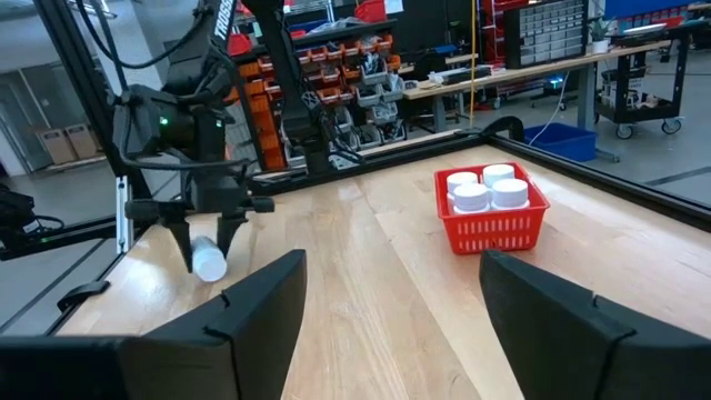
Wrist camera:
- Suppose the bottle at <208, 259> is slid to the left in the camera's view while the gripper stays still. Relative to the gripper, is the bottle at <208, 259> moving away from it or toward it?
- Away from it
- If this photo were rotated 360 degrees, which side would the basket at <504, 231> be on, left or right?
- Right
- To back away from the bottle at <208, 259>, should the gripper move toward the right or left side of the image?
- Right
